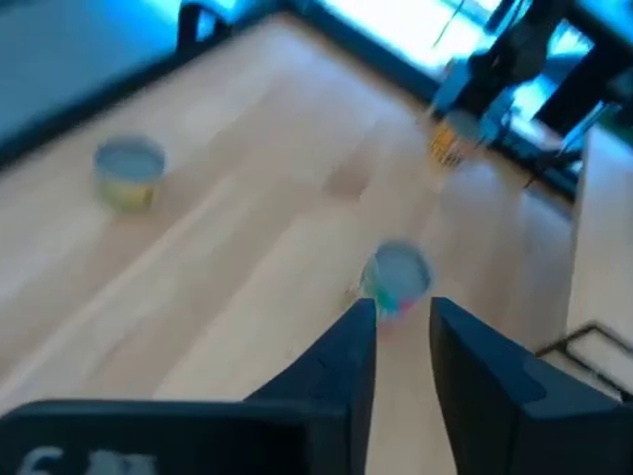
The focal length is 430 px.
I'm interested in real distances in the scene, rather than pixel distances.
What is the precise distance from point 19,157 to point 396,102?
523 mm

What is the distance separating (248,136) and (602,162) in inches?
18.16

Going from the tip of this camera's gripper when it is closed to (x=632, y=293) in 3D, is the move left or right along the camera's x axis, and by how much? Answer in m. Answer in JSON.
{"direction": "right", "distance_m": 0.293}

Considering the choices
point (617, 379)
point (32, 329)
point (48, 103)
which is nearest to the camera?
point (617, 379)

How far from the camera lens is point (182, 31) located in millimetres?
661

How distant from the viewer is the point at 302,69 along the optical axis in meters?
0.678

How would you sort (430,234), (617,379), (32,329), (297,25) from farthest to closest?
(297,25) → (430,234) → (32,329) → (617,379)

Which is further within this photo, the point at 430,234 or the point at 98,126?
the point at 430,234

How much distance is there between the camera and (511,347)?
7.4cm

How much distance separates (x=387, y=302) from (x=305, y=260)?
116 mm

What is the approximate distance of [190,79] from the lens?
1.907 feet

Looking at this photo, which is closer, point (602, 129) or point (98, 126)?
point (98, 126)

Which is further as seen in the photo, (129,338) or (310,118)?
(310,118)

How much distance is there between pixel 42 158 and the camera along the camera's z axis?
1.471 feet

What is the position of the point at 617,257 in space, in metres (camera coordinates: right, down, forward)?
(0.317, 0.021, 0.416)

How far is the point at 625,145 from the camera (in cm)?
57.5

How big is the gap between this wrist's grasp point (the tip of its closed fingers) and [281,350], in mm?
320

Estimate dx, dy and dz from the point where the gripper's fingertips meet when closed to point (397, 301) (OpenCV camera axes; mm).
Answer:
(55, 39, 285)

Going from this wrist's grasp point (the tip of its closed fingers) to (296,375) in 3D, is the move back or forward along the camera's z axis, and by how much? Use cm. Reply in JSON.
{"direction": "back", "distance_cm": 4.2}

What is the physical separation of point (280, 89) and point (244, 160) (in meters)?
0.162

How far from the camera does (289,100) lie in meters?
0.623

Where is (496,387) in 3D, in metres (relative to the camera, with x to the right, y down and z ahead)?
(0.027, 0.022, 0.061)

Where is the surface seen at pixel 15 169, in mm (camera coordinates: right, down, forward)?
(-285, -64, 434)

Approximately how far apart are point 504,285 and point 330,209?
0.837ft

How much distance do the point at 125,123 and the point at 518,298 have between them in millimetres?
531

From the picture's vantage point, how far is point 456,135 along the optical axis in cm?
61.2

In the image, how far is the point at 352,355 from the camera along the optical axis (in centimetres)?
7.2
